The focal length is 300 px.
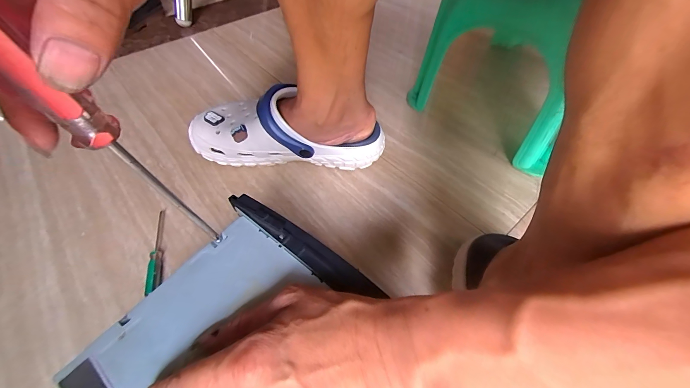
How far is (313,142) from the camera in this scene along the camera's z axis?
401 mm

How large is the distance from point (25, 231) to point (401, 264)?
0.480m

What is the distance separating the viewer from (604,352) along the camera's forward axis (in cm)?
11.0

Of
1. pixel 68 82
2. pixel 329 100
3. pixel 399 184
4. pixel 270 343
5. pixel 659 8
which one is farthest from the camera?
pixel 399 184

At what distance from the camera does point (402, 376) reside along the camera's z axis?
0.142m

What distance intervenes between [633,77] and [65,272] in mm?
507

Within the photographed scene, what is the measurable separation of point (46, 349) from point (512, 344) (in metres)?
0.425

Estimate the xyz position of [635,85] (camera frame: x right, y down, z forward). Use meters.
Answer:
(0.106, -0.040, 0.109)

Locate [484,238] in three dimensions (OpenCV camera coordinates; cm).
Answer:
(15.3, 4.9, 32.7)

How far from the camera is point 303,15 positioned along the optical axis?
254 mm

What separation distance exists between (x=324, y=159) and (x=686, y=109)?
36.0cm

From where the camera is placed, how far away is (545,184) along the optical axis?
18.7cm

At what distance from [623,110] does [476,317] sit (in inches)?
4.02

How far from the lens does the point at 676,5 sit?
90 millimetres

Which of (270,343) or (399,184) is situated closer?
(270,343)

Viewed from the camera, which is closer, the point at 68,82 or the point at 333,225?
the point at 68,82

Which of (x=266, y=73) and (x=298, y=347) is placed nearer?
(x=298, y=347)

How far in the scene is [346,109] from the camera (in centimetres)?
36.9

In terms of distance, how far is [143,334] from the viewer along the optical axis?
8.09 inches

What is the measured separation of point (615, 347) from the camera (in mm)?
108

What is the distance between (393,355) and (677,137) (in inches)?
5.51

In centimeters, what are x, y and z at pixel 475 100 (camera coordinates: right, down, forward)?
(24.1, -17.3, 55.1)

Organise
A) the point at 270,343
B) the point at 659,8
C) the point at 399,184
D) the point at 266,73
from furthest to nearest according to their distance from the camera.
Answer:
the point at 266,73 > the point at 399,184 > the point at 270,343 > the point at 659,8
